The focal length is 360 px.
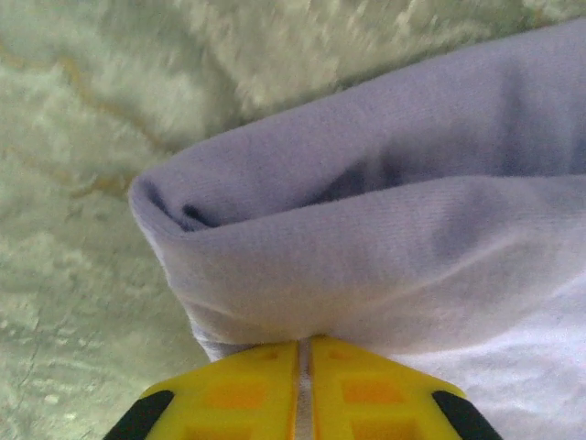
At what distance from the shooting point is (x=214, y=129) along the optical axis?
67 mm

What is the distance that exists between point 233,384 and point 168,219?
33mm

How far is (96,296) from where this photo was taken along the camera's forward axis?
0.242ft

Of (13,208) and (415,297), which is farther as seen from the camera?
(415,297)

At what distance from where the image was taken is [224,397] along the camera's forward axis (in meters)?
0.064

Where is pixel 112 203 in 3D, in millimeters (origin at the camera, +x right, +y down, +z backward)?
(-35, -3, -67)

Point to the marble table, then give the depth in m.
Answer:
(92,110), 0.060 m

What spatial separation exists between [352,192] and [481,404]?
0.094 m

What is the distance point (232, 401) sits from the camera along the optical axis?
6.3 centimetres

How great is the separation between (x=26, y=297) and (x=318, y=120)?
0.067 m

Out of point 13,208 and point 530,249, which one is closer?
point 13,208

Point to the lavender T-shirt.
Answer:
(366, 247)

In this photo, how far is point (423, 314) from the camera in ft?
0.289

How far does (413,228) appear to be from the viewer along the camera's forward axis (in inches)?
2.90

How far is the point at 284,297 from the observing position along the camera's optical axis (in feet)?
0.245

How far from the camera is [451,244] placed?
0.077 metres

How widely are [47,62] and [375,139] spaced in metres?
0.058

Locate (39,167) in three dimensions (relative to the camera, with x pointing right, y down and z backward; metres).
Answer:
(-0.044, -0.009, -0.061)
